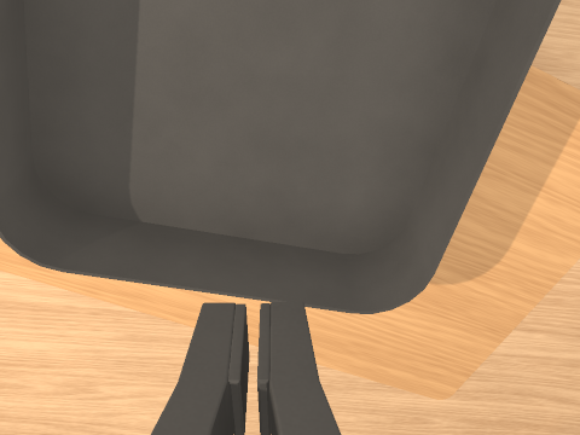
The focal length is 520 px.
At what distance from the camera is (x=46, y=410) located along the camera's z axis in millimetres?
405

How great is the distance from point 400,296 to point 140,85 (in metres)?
0.17

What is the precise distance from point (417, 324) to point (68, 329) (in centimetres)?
24.1

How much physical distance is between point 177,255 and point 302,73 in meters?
0.12

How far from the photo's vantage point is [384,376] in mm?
393

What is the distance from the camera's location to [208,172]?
0.29 meters

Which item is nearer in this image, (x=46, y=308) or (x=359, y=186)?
(x=359, y=186)

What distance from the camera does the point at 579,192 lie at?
0.31 metres

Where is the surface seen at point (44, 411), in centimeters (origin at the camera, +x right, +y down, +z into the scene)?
(-19.1, 15.0, 40.6)

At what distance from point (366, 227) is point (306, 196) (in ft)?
0.14

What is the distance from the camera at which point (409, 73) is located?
0.27 metres

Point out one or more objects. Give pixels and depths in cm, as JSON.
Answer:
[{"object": "bin", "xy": [243, 137], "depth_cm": 28.1}]

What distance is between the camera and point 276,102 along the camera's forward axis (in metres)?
0.27

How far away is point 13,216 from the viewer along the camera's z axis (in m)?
0.26

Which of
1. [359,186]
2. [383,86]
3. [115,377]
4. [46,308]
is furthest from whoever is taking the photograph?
[115,377]

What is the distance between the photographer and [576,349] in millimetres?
384

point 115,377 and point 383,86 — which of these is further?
point 115,377

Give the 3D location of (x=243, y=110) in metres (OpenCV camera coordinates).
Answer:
(-0.024, -0.056, 0.273)
